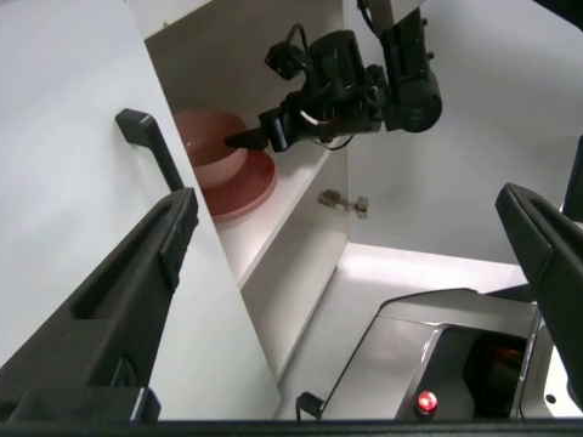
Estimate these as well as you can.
1. Which sits closer to the camera, the spot at pixel (442, 200) or the spot at pixel (293, 162), in this frame? Reply in plain English.
Comparing the spot at pixel (442, 200) with the spot at pixel (293, 162), the nearer to the camera is the spot at pixel (293, 162).
2. Range to the spot at pixel (327, 379) (centimeters)? Reply in plain English.
The range from the camera to the spot at pixel (327, 379) is 76.5 cm.
3. Quick one: the spot at pixel (352, 215) or the spot at pixel (221, 331), which is farther out from the camera? Reply in plain English.
Of the spot at pixel (221, 331) and the spot at pixel (352, 215), the one with the larger depth is the spot at pixel (352, 215).
4. What's the depth of the spot at pixel (527, 63) in this frame (centimeters)? Reply in plain English.
The spot at pixel (527, 63) has a depth from the camera of 51.2 cm.
5. Between the spot at pixel (293, 162) and the spot at pixel (442, 200), how far is it (centimeters)? Reply in plain English.
The vector from the spot at pixel (442, 200) to the spot at pixel (293, 162) has a length of 29.7 cm.
